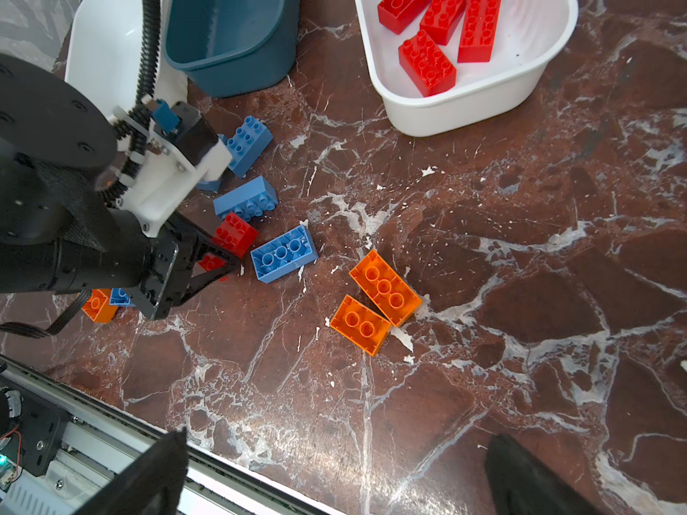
**If the gripper slid straight sideways into the blue brick at pixel (284, 254), which side of the blue brick at pixel (284, 254), as the camera sees it, would take the hit, left or right?**
right

**Hand placement for shoving the blue brick at pixel (284, 254) away from the gripper: right or left side of it, from the camera's view?**
right

